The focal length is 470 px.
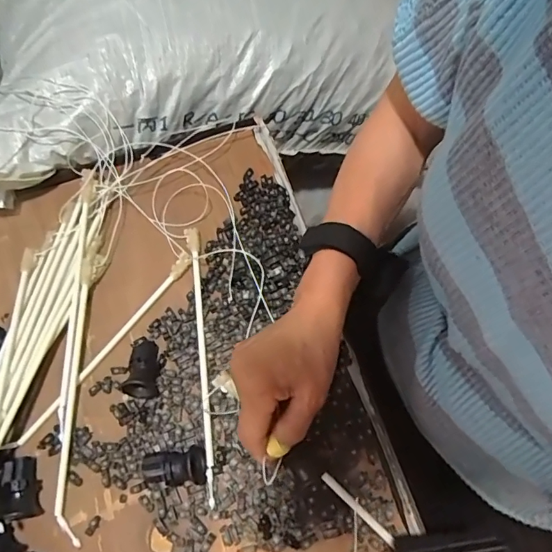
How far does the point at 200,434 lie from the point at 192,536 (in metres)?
0.077

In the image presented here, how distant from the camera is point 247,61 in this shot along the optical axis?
1.747ft

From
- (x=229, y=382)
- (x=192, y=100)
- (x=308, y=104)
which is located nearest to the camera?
(x=229, y=382)

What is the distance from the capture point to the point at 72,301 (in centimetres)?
44.2

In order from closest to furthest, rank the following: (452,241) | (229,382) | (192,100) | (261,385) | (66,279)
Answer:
(452,241)
(261,385)
(229,382)
(66,279)
(192,100)

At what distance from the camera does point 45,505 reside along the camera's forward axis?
390 millimetres

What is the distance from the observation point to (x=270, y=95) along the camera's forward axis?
1.835 ft

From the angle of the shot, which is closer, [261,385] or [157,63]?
[261,385]

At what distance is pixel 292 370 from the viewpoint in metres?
0.322

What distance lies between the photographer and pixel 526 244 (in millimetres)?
234

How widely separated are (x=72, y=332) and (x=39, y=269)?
2.73 inches

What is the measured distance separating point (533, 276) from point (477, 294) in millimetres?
45

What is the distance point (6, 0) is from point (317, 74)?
38.7 centimetres

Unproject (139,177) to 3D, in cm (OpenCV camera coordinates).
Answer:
(-14.1, -10.3, 48.4)

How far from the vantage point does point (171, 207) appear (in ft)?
1.610

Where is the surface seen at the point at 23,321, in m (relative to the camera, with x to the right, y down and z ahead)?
(-0.230, 0.041, 0.425)

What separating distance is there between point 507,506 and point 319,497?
0.152 meters

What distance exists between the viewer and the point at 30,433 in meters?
0.408

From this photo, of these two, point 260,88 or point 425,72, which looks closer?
point 425,72

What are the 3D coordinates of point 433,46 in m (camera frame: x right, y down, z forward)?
(0.106, -0.154, 0.315)

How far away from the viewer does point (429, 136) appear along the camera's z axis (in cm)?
39.6

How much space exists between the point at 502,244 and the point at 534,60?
0.088 meters

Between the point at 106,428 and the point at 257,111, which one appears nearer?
the point at 106,428
